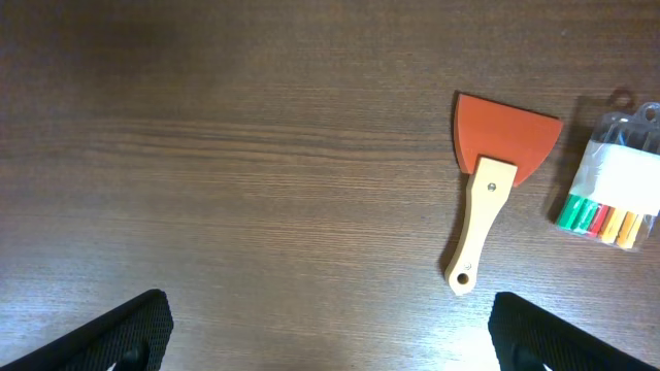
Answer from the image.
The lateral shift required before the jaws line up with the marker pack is 24.2 centimetres right.
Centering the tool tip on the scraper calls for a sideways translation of 14.4 centimetres right.
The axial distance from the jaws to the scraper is 19.9 centimetres.
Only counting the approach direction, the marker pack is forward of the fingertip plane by 18.1 centimetres.
